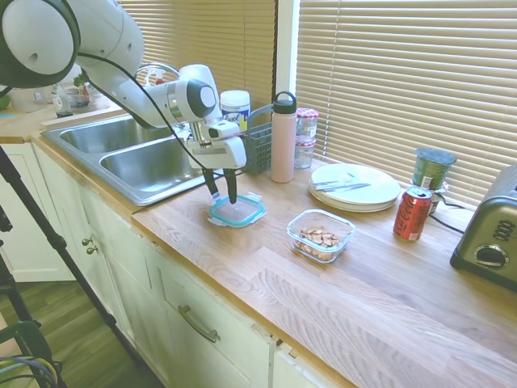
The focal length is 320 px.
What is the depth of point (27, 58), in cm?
30.2
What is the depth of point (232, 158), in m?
0.756
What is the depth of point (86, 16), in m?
0.401
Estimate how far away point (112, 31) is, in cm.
43.7
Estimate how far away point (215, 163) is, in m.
0.813
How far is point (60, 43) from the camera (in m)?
0.322
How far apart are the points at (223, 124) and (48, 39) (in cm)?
47.7
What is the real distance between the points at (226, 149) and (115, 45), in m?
0.354
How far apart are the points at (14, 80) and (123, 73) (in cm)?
20.1
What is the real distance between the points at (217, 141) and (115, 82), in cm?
28.1
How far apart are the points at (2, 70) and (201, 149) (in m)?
0.547
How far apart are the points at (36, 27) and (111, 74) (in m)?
0.194
